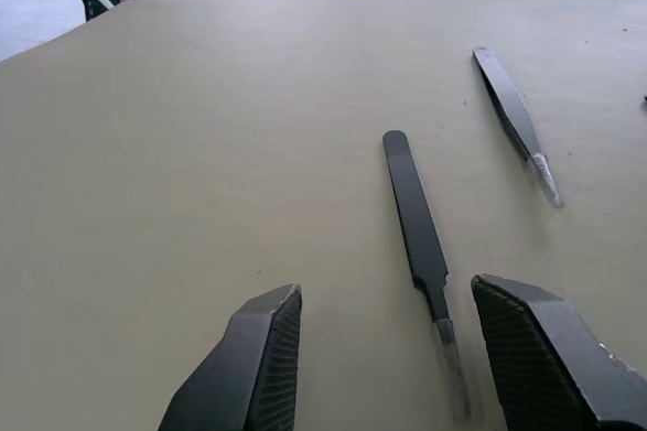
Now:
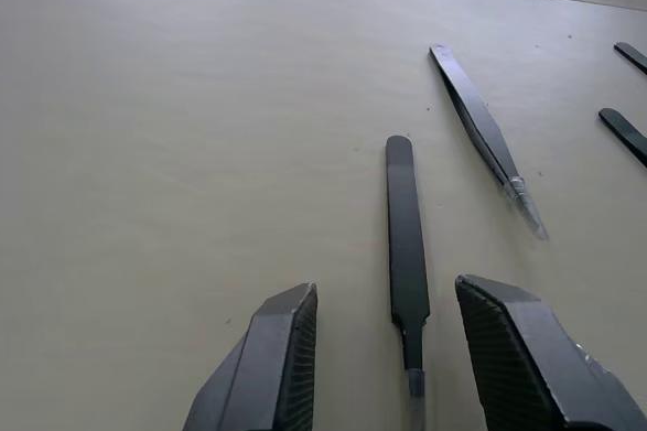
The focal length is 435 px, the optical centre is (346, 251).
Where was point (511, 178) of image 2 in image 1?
[533, 154]
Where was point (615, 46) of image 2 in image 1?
out of view
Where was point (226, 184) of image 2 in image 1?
[264, 165]
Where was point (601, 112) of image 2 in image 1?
out of view
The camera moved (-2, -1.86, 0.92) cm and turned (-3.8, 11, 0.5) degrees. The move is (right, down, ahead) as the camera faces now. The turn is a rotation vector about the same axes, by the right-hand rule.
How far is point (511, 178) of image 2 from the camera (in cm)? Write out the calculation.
Same point in image 1: (533, 154)
Lens distortion: small
Without the rotation = (533, 154) rotated by (3.8, -11, -0.5) degrees = (442, 129)
Shift in x = 442 - 511 = -69 px
Pixels from centre = 442 - 346 = 96 px
Depth = (focal length * move right - pixels from centre * move ahead) / shift = (435 * (-2) - 96 * 0.92) / (-69) = (-870 - 88.32) / (-69) = -958.32 / (-69) = 13.9 cm
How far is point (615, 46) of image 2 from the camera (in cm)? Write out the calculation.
Same point in image 1: out of view, so can't triangulate
Depth: about 21.7 cm
